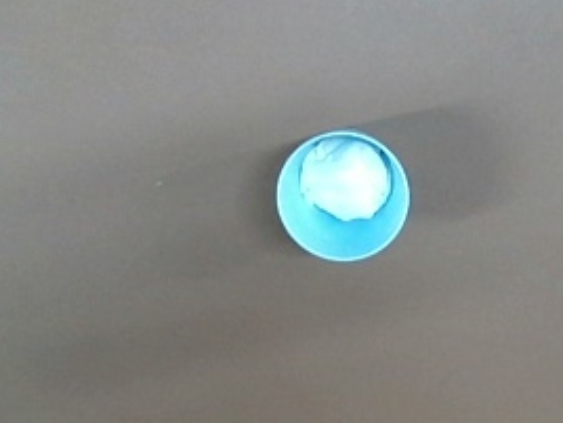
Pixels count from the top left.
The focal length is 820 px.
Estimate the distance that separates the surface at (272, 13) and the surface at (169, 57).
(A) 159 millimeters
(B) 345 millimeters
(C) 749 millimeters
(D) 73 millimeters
D
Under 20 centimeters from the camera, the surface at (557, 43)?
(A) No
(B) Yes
A
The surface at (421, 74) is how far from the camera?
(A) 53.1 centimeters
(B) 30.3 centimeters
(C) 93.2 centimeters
A
